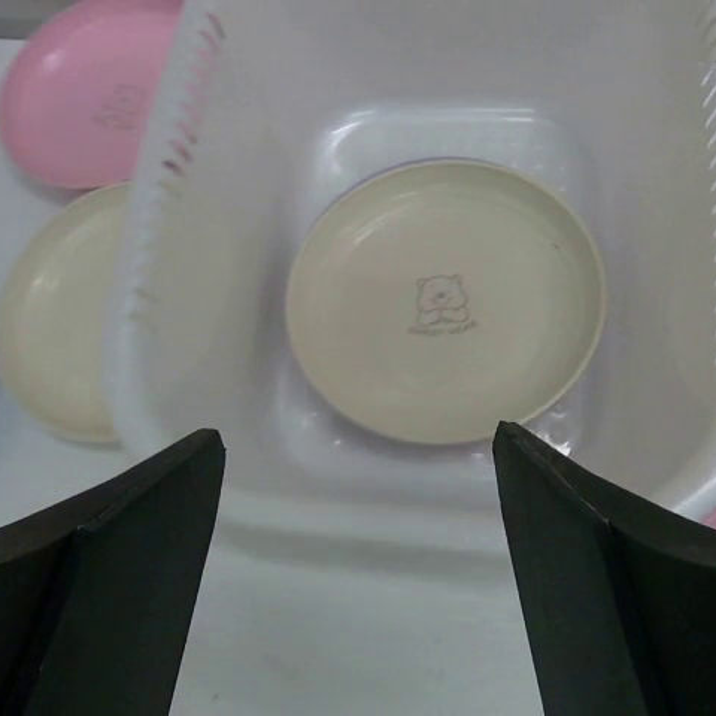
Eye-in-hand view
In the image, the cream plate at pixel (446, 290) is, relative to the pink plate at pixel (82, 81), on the right.
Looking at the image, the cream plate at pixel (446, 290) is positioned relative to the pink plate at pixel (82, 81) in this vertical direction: down.
